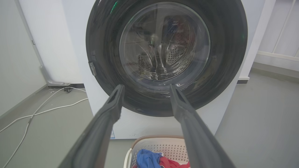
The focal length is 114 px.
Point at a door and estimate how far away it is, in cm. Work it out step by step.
Pixel: (102, 46)
Edge pixels: (87, 58), (243, 58)
Span in pixels = 243 − 87 = 156 px
Physical span ≈ 49.5 cm
Distance from the camera = focal length × physical span ÷ span in pixels = 114 × 49.5 ÷ 156 = 36.2 cm
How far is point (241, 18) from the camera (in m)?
0.298
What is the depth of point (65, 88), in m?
1.083
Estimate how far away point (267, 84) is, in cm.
112.1
